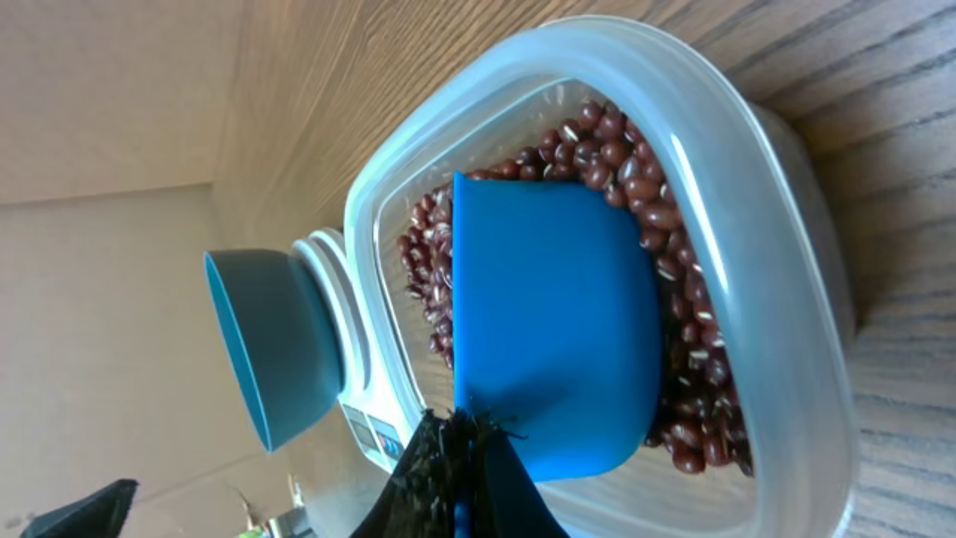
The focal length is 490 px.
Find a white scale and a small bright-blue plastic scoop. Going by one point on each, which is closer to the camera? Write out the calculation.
White scale: at (369, 401), depth ≈ 39.5 cm
Small bright-blue plastic scoop: at (553, 292), depth ≈ 10.4 cm
Compare the depths: 10.4 < 39.5
Answer: small bright-blue plastic scoop
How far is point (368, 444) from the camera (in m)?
0.45
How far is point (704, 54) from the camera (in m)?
0.13
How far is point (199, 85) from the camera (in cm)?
64.9
